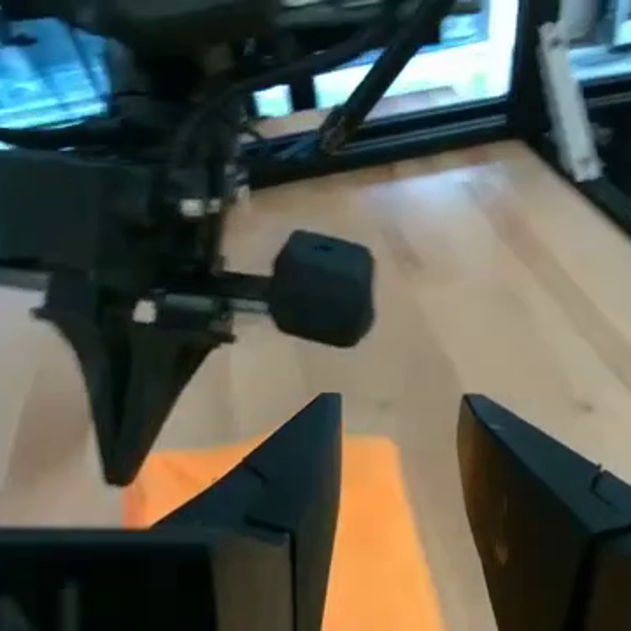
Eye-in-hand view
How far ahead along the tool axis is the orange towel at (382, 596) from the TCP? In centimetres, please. 11.0 cm
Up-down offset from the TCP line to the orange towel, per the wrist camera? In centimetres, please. 15.8 cm down
